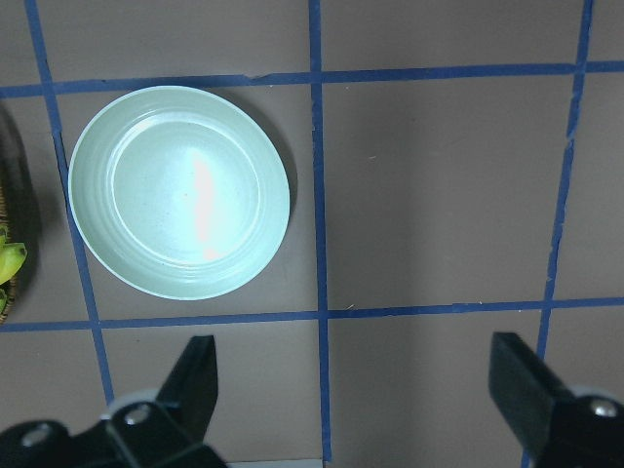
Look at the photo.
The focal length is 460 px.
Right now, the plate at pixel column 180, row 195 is 12.6 in from the gripper tips.
